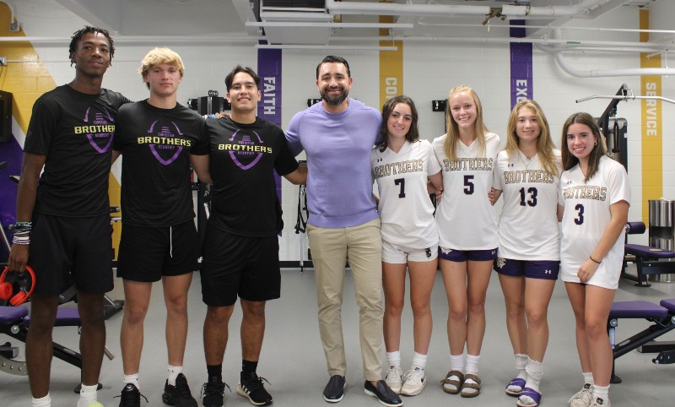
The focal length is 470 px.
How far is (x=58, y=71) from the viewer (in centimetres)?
633

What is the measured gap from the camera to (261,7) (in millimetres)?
5195

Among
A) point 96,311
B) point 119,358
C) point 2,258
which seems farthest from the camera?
point 2,258

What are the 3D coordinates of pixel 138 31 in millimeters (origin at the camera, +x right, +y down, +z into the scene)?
(-2681, -2317, 6352)

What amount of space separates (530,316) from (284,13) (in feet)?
13.5

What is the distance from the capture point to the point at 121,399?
2350mm

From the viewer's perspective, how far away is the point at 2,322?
259 centimetres

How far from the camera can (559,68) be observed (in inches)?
261

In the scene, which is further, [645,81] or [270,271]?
[645,81]

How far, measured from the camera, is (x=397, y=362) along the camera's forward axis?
8.70 ft

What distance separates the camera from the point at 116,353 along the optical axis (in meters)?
3.24

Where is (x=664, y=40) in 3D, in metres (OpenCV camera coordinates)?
(4.57, -2.27, 6.59)

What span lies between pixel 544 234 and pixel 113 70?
19.6 ft

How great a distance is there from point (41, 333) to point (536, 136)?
264 centimetres

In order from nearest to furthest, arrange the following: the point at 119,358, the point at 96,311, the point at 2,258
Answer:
1. the point at 96,311
2. the point at 119,358
3. the point at 2,258

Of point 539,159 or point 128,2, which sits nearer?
point 539,159

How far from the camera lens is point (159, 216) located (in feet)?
7.53

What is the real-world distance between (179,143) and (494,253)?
176 centimetres

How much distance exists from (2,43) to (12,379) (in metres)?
5.31

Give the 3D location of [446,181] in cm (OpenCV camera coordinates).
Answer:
(61, -12, 263)

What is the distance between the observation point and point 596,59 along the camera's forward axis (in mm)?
6711

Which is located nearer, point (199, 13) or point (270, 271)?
point (270, 271)

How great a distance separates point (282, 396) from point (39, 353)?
1.22 meters
